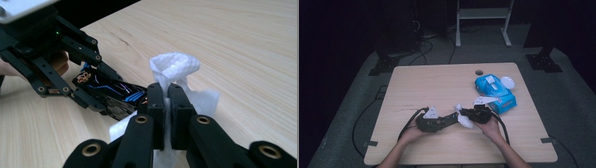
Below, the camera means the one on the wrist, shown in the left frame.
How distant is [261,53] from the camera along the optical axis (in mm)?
230

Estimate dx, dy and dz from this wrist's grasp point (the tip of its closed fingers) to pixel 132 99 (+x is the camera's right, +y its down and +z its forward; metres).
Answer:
(-0.023, 0.006, 0.018)

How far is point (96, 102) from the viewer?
0.578 feet

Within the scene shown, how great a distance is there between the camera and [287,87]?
184 millimetres

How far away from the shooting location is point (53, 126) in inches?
8.41

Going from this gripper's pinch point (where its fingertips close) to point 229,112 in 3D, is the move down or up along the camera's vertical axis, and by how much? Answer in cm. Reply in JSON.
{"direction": "down", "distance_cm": 2.7}

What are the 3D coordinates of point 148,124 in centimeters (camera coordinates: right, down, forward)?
(0.0, 1.8, 6.5)

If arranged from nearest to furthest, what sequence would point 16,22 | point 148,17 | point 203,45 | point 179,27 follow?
point 16,22, point 203,45, point 179,27, point 148,17

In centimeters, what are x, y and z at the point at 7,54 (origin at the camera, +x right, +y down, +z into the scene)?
(-14.1, -3.0, 15.1)

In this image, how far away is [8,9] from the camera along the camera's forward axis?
0.11 metres

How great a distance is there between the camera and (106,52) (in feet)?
1.05

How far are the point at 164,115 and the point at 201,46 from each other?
0.23 m

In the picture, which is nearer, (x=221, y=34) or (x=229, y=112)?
(x=229, y=112)

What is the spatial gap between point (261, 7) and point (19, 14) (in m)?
0.41

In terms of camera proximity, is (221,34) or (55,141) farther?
(221,34)

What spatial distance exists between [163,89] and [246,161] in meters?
0.06

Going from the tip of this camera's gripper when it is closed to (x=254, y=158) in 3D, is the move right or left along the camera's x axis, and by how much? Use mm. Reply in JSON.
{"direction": "right", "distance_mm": 27}

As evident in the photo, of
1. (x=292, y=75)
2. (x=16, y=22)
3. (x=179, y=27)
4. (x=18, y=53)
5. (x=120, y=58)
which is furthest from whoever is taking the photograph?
(x=179, y=27)

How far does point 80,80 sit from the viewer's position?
0.17 metres

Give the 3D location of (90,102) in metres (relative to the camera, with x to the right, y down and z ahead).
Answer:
(-0.065, 0.021, 0.172)

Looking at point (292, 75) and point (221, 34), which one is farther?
point (221, 34)

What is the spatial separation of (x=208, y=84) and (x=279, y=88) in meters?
0.08

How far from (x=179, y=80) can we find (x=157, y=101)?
4.6 centimetres

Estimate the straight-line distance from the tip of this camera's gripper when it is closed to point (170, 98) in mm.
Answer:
23

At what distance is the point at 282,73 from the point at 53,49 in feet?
0.95

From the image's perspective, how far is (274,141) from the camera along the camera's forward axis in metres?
0.15

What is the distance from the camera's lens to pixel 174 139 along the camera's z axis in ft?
0.25
